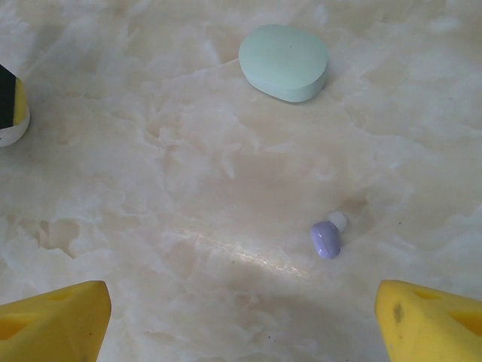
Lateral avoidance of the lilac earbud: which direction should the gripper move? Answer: left
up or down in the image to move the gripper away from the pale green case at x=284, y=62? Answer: down
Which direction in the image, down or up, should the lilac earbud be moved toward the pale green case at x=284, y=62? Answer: up
